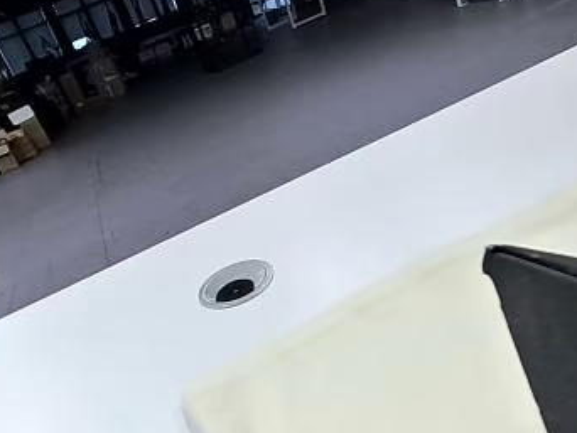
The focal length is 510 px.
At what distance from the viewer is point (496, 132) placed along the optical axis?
54.5 cm

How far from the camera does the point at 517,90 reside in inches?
24.67

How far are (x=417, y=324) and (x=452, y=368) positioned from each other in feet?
0.156

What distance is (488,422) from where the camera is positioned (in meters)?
0.230

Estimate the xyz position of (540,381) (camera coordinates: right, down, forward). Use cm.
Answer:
(4.0, 2.7, 8.2)

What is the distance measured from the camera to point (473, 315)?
303mm

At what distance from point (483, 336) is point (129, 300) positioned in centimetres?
33.5

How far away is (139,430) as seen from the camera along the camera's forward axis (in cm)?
30.7

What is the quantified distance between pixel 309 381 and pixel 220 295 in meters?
0.159

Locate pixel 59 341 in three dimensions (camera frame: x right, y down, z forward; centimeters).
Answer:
(-21.2, 11.6, 46.0)

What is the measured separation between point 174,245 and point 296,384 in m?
0.329

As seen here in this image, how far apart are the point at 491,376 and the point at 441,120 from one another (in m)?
0.437

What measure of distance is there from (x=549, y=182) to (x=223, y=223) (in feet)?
1.103

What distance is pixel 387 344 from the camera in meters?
0.303

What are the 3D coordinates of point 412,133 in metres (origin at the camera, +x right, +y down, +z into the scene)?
(0.151, -0.100, 0.635)

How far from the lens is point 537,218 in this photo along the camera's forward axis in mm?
376

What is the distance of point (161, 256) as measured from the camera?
57.0 centimetres

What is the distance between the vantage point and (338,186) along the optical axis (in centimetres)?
57.3
